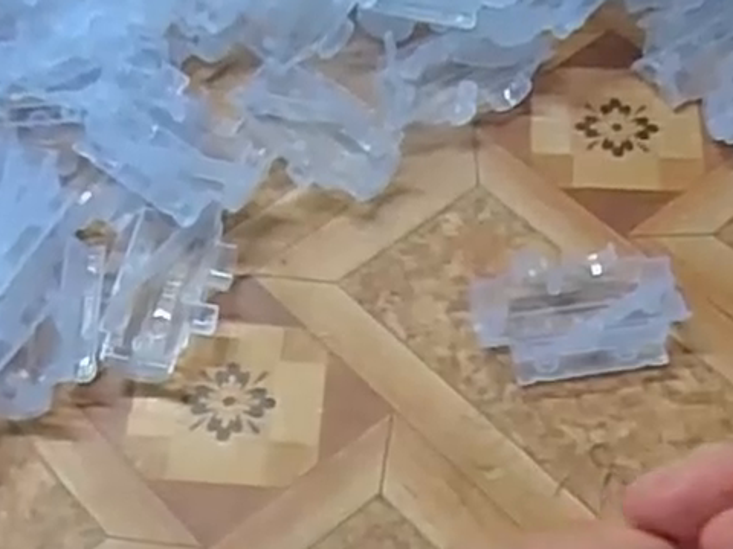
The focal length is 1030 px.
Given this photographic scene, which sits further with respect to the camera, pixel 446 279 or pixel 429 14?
pixel 429 14

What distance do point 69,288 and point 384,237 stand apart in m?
0.11

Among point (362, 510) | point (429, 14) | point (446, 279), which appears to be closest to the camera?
point (362, 510)

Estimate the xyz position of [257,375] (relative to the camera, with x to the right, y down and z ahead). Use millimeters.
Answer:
(-37, 35, 351)

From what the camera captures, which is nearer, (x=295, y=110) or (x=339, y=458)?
(x=339, y=458)

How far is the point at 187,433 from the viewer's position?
0.34m

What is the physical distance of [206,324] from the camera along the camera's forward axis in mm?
348

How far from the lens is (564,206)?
15.07 inches

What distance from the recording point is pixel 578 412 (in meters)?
0.34

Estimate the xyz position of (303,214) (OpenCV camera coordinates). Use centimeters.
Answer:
(-2.4, -2.3, 38.6)

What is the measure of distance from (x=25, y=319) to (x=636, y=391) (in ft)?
0.68

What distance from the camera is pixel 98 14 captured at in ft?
1.26

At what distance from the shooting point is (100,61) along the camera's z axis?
382 millimetres

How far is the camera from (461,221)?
0.38 m

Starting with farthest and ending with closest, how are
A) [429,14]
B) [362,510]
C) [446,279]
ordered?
1. [429,14]
2. [446,279]
3. [362,510]

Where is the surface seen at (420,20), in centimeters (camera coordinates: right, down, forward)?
(2.1, -10.1, 40.7)

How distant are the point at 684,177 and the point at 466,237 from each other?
0.09 meters

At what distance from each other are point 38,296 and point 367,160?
12.9cm

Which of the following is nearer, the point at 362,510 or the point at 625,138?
the point at 362,510

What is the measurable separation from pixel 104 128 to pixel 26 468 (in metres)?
0.12

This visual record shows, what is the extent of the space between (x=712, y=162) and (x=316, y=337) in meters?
0.17

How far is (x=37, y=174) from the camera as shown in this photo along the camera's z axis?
1.183 feet

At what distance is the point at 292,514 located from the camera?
32.5cm
